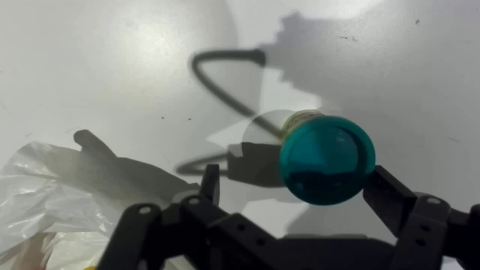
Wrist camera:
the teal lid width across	5.1 cm
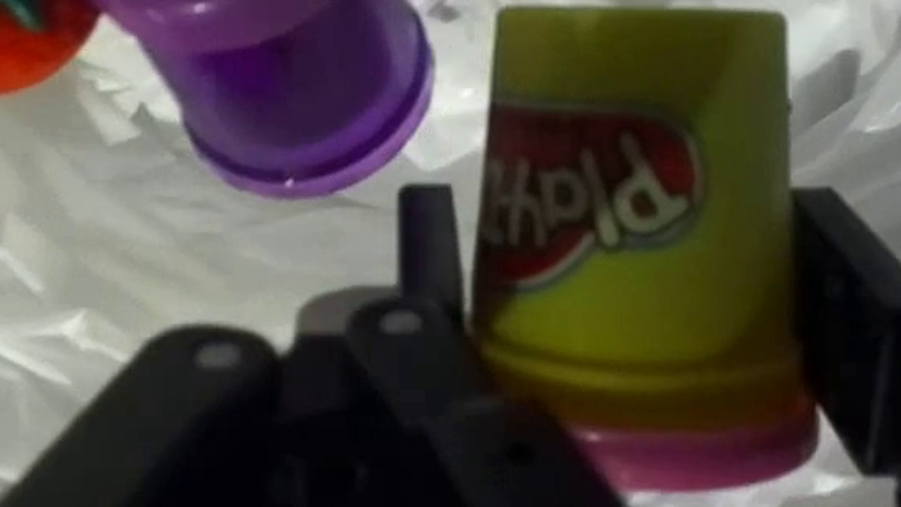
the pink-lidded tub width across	3.7 cm
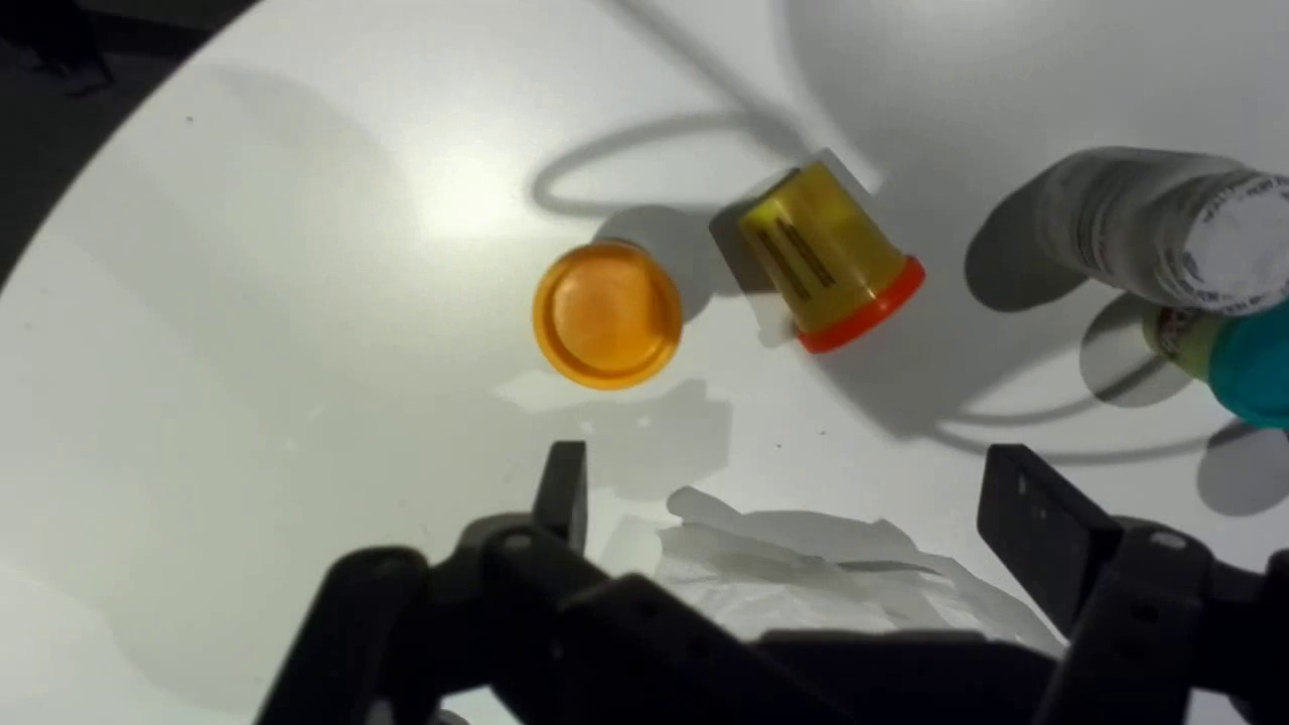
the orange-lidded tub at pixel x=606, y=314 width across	5.0 cm
